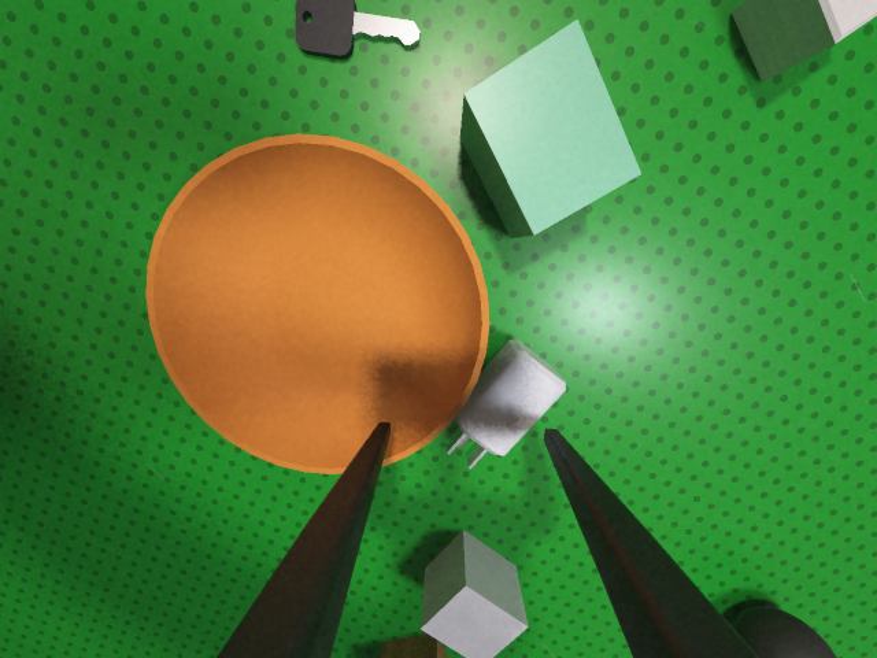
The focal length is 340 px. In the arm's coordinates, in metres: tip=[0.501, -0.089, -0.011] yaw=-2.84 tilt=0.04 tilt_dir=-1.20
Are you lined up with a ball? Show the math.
Ball: at (780, 635)
Spot straight below the gripper: (466, 423)
Offset right in the image ≈ 0.169 m
Offset up in the image ≈ -0.116 m
Image right, in the arm's axes = (cos(yaw), sin(yaw)) = (cos(-2.84), sin(-2.84)) = (-0.955, -0.297)
Image up, in the arm's axes = (-sin(yaw), cos(yaw)) = (0.297, -0.955)
Move = offset right × image right + offset up × image up = 0.169 × (-0.955, -0.297) + (-0.116) × (0.297, -0.955) = (-0.196, 0.061) m
New position = tip + move = (0.501, -0.089) + (-0.196, 0.061) = (0.305, -0.028) m
Length of the move = √((-0.196)² + 0.061²) = 0.205 m
Lined up (within 0.02 m)? 0.205 ≥ 0.02, so no
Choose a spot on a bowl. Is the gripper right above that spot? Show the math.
Bowl: at (317, 302)
Spot straight below the gripper: (466, 423)
Offset right in the image ≈ -0.073 m
Offset up in the image ≈ 0.048 m
Image right, in the arm's axes = (cos(yaw), sin(yaw)) = (cos(-2.84), sin(-2.84)) = (-0.955, -0.297)
Image up, in the arm's axes = (-sin(yaw), cos(yaw)) = (0.297, -0.955)
Move = offset right × image right + offset up × image up = -0.073 × (-0.955, -0.297) + 0.048 × (0.297, -0.955) = (0.084, -0.024) m
New position = tip + move = (0.501, -0.089) + (0.084, -0.024) = (0.585, -0.113) m
Length of the move = √(0.084² + (-0.024)²) = 0.087 m
Lined up (within 0.02 m)? 0.087 ≥ 0.02, so no
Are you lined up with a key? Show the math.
Key: at (344, 26)
Spot straight below the gripper: (466, 423)
Offset right in the image ≈ -0.054 m
Offset up in the image ≈ 0.161 m
Image right, in the arm's axes = (cos(yaw), sin(yaw)) = (cos(-2.84), sin(-2.84)) = (-0.955, -0.297)
Image up, in the arm's axes = (-sin(yaw), cos(yaw)) = (0.297, -0.955)
Move = offset right × image right + offset up × image up = -0.054 × (-0.955, -0.297) + 0.161 × (0.297, -0.955) = (0.099, -0.138) m
New position = tip + move = (0.501, -0.089) + (0.099, -0.138) = (0.600, -0.227) m
Length of the move = √(0.099² + (-0.138)²) = 0.170 m
Lined up (within 0.02 m)? 0.170 ≥ 0.02, so no
